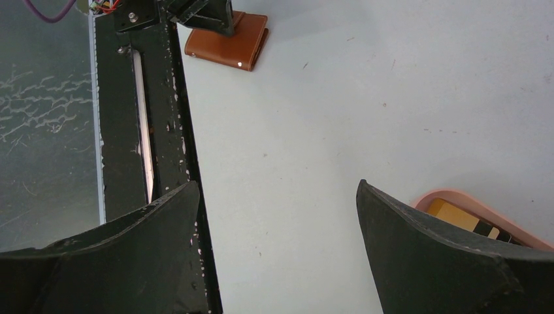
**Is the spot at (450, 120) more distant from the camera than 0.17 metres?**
Yes.

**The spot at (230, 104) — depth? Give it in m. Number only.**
0.38

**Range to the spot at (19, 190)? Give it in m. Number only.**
0.39

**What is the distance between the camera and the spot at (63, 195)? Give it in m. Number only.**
0.38

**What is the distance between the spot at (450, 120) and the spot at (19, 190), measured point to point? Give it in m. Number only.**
0.58

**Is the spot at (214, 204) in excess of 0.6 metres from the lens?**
No.

